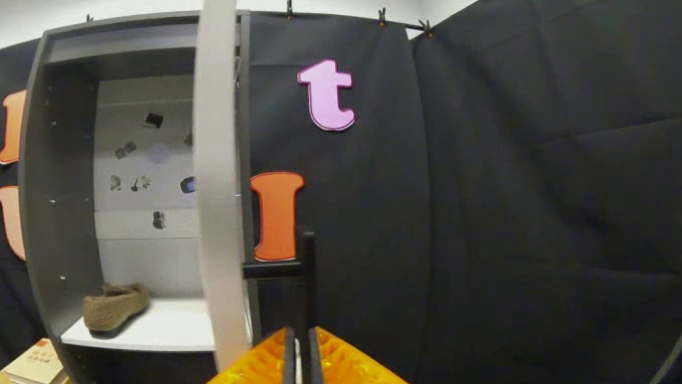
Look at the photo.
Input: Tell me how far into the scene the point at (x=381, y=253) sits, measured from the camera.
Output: 976 mm
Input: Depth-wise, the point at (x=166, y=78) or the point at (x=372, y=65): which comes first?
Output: The point at (x=166, y=78)
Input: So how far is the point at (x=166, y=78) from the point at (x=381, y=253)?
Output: 829 mm
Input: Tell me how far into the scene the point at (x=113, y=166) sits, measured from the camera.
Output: 620 mm
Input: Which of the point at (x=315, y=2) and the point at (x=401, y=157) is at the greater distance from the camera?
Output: The point at (x=315, y=2)
